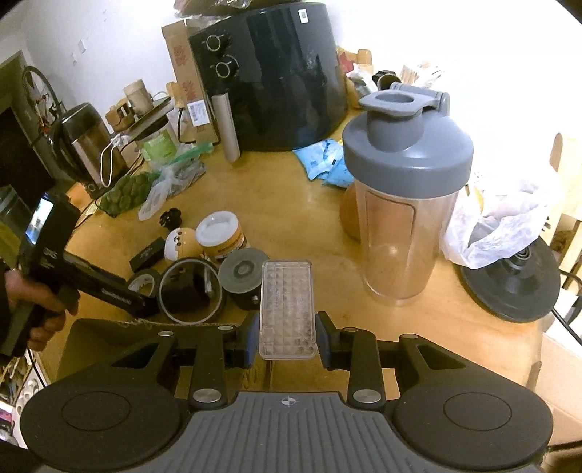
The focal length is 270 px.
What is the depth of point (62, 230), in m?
0.201
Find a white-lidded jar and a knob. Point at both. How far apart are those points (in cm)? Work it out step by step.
White-lidded jar: pixel (219, 234), depth ≈ 30.4 cm
Knob: pixel (225, 69), depth ≈ 38.1 cm
Offset in the image plane ≈ 29.1 cm
Depth offset = 38.1 − 30.4 = 7.7 cm
Total distance = √(offset in the image plane² + depth offset²) = √(29.1² + 7.7²) = 30.1 cm
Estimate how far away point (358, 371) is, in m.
0.067
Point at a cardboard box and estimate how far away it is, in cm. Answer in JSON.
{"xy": [200, 128], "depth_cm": 56.9}
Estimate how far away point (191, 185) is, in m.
0.513
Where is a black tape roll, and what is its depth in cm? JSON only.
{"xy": [146, 276], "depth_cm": 34.9}
